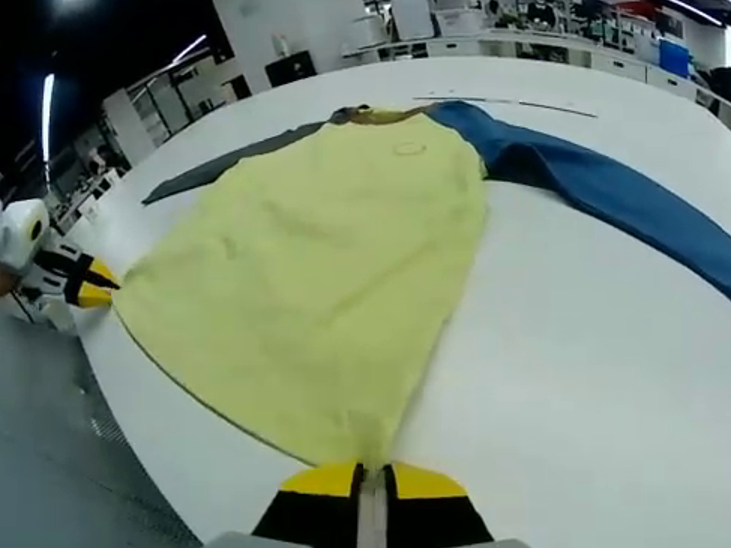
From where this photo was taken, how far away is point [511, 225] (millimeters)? 191 mm.
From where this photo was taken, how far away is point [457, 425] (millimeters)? 114 mm.
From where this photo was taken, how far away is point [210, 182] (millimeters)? 435 mm.
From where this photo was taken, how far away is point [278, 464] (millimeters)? 118 mm.
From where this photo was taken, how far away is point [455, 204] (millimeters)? 212 mm.
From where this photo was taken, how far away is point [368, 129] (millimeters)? 373 mm.
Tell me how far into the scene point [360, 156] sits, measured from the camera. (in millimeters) 313 mm.
